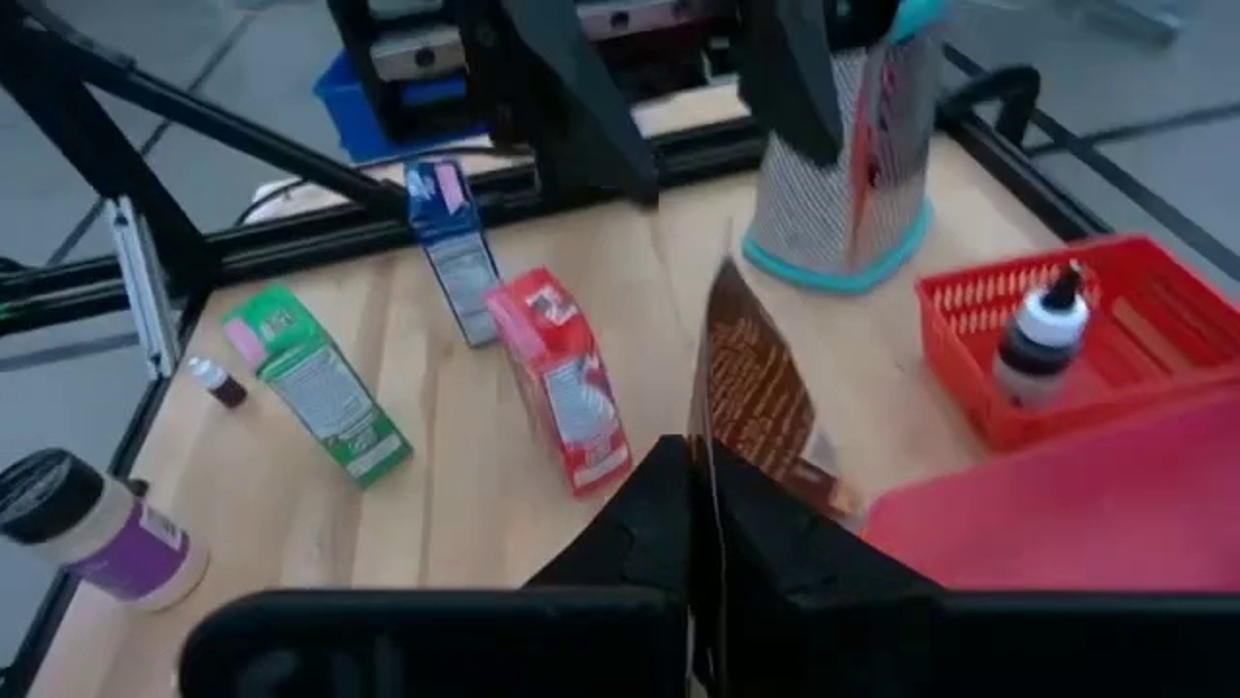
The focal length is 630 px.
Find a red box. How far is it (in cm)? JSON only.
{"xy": [539, 318], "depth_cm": 32.3}
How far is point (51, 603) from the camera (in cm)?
38.8
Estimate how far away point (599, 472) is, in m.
0.374
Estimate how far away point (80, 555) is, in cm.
32.5
